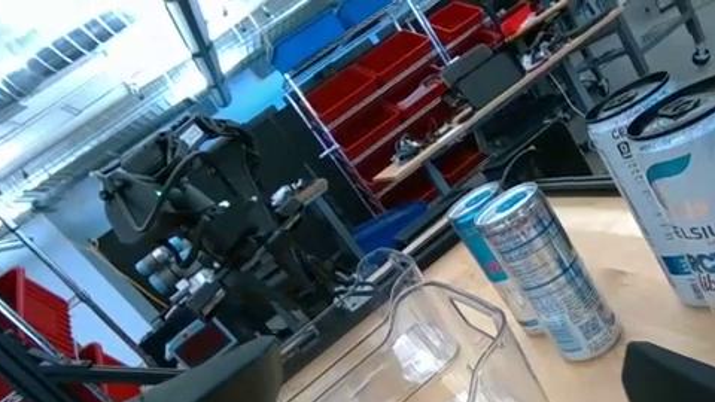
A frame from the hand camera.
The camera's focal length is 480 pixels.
- Distance from the jaw tips to the silver-topped can near (609, 116) along the approach axis? In meters, please.
- 0.213m.
- You're looking through the wrist camera. How would you move to aim straight at the silver-topped can near (609, 116)? In meters, please.
- Right by 0.113m; up by 0.040m.
- Quick one: lateral offset from the jaws to the silver can near (712, 163)? In meters, please.
- Right by 0.125m.
- Question for the scene: gripper goes 0.2m ahead in its facing direction — is the silver can near (712, 163) still beyond it?
- Nope.
